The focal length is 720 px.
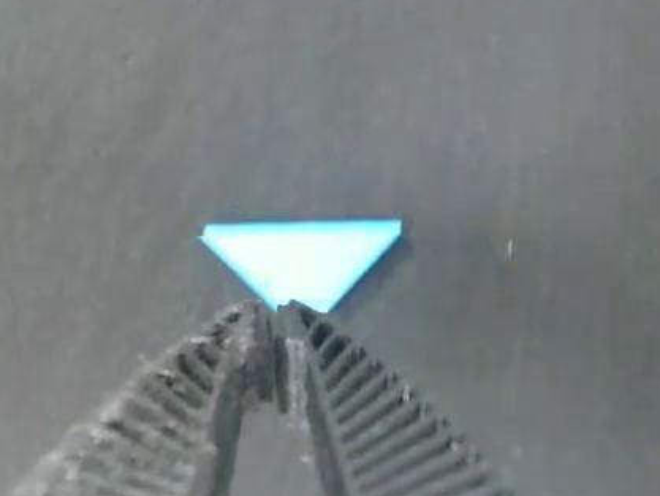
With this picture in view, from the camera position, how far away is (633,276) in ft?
0.61

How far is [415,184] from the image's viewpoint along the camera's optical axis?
0.18m

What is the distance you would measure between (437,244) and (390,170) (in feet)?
0.07

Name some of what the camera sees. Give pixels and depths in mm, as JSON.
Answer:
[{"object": "light blue triangle", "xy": [304, 254], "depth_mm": 172}]

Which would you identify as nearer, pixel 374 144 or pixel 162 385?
pixel 162 385

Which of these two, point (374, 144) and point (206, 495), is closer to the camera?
point (206, 495)

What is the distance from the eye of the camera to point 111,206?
0.576 ft

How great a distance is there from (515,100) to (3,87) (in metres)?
0.13

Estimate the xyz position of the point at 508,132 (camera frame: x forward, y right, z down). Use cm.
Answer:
(18.3, 4.6, -3.0)

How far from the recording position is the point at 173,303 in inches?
6.94

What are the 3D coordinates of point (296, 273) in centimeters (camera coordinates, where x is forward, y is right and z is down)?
(17.2, -0.8, 0.6)

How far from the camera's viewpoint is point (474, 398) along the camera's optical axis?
182 millimetres

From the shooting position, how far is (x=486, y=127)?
0.18 metres

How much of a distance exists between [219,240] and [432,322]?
5.7 centimetres

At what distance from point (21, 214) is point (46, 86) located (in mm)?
32

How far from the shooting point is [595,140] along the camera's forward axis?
0.18 metres

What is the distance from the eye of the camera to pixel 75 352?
0.17 metres
